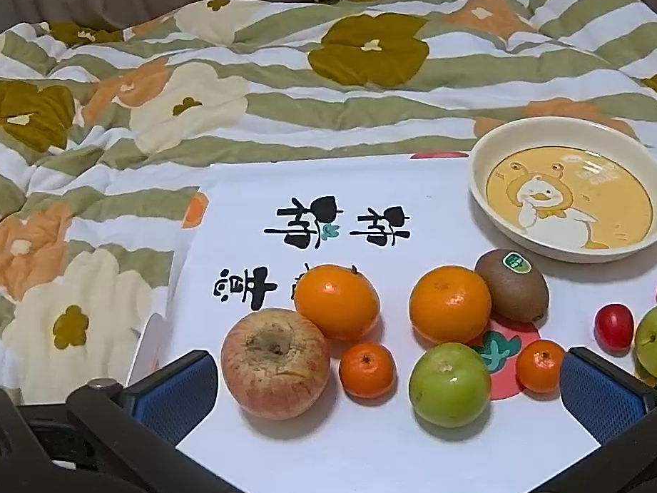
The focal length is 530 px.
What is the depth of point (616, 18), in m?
1.10
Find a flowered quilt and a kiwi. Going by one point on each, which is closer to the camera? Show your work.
Flowered quilt: at (73, 174), depth ≈ 89.9 cm
Kiwi: at (521, 297), depth ≈ 37.7 cm
Depths: 37.7 < 89.9
Answer: kiwi
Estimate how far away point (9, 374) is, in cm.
60.6
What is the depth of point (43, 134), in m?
0.95
